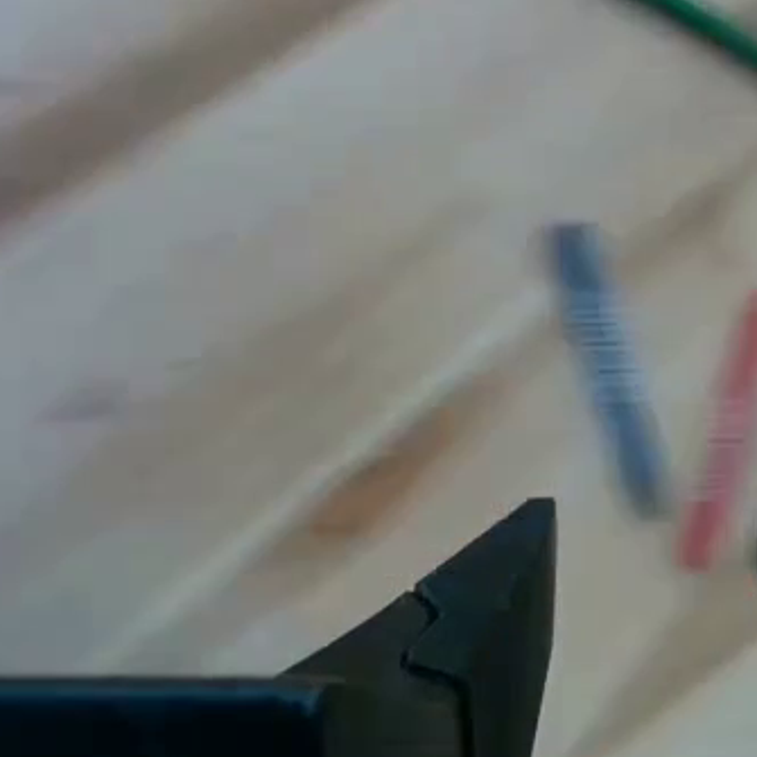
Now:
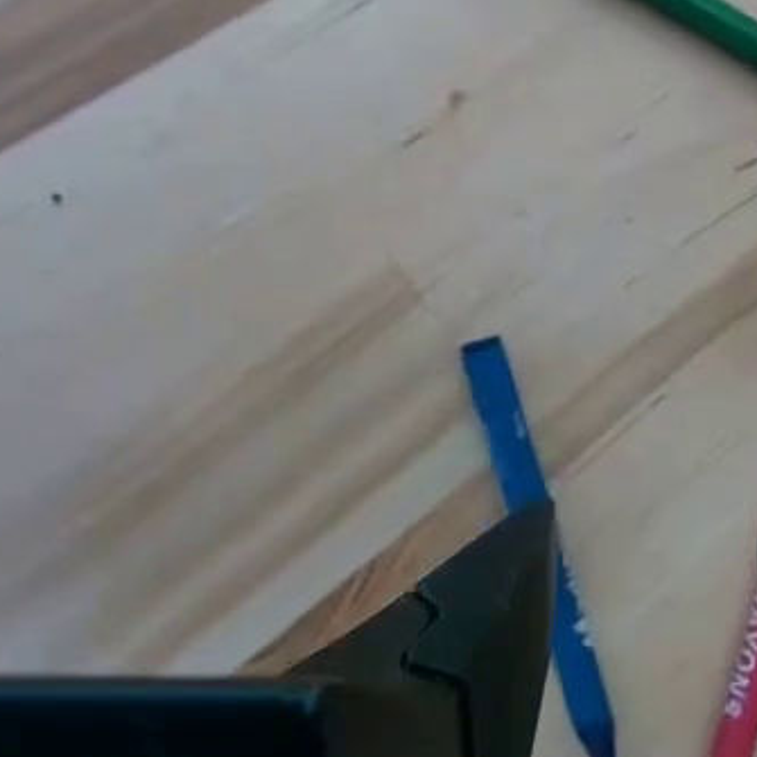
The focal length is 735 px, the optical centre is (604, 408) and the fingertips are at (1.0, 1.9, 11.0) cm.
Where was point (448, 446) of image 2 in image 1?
[518, 302]
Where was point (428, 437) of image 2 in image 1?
[505, 295]
